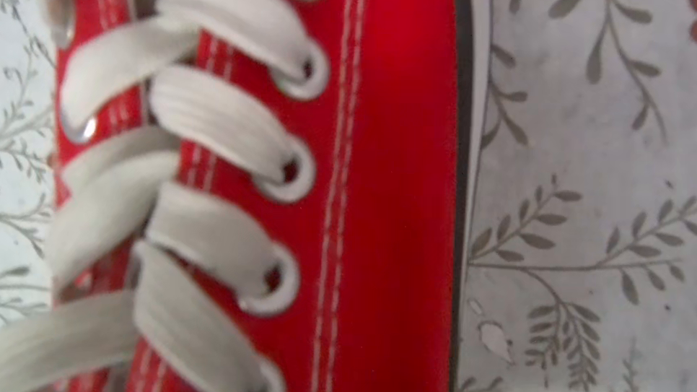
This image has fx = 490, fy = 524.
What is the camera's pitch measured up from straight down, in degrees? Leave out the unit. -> 19
